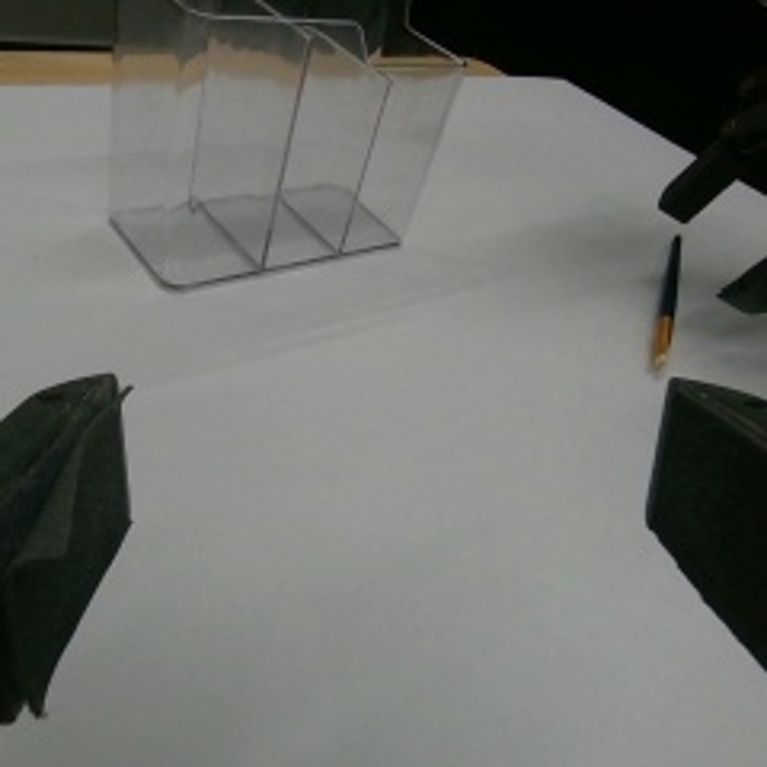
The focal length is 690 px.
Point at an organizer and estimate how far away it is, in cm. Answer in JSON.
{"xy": [282, 97], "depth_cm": 23.2}
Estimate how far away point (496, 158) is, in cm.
45.1
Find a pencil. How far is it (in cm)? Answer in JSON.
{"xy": [675, 247], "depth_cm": 40.1}
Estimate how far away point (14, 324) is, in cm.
23.0
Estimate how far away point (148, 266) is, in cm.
27.2
